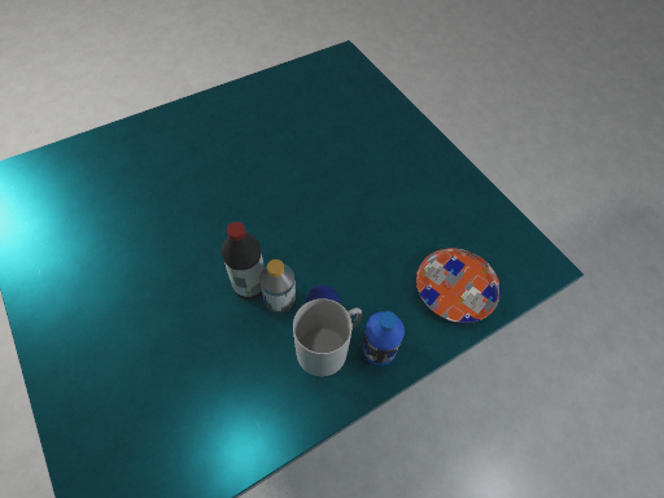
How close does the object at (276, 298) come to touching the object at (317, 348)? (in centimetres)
6 centimeters
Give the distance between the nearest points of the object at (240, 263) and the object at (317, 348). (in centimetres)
12 centimeters
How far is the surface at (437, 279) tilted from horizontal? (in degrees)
0 deg
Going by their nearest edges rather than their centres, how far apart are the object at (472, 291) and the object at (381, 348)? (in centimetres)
10 centimeters
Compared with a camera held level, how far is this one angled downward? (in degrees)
58 deg
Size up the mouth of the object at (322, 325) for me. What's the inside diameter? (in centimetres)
10 centimeters
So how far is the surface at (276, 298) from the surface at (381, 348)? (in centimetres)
22 centimeters
